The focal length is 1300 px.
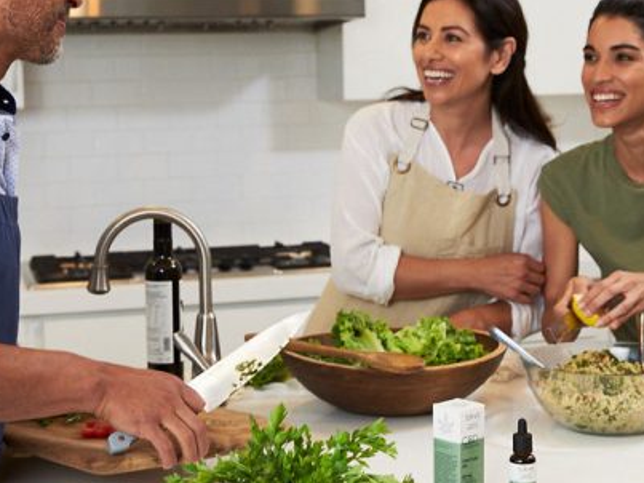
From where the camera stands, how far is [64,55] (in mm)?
4501

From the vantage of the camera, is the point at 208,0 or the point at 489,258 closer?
the point at 489,258

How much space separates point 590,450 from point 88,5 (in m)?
2.44

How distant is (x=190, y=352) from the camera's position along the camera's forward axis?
2194 mm

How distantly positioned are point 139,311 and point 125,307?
0.05 m

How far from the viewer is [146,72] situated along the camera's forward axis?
183 inches

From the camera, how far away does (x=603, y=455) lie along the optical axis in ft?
6.75

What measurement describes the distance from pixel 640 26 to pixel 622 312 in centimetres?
77

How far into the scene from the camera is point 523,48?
9.82 ft

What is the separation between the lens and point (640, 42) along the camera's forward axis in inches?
111

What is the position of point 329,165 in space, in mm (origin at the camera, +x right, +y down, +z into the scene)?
(30, -283, 4845)

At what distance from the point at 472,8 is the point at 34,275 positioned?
1882mm

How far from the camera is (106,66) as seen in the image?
460 centimetres

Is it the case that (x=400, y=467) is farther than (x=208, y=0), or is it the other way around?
(x=208, y=0)

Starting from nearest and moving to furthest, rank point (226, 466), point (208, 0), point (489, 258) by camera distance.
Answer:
1. point (226, 466)
2. point (489, 258)
3. point (208, 0)

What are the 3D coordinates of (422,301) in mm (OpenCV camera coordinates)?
(226, 134, 2929)

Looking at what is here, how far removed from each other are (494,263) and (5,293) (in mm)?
1277

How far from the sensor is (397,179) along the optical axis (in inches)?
117

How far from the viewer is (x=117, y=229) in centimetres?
216

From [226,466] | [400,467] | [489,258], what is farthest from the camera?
[489,258]

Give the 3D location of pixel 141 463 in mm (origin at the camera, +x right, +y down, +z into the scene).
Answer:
(-252, 308, 1829)

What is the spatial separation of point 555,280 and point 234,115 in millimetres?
2138

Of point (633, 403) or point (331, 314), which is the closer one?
point (633, 403)
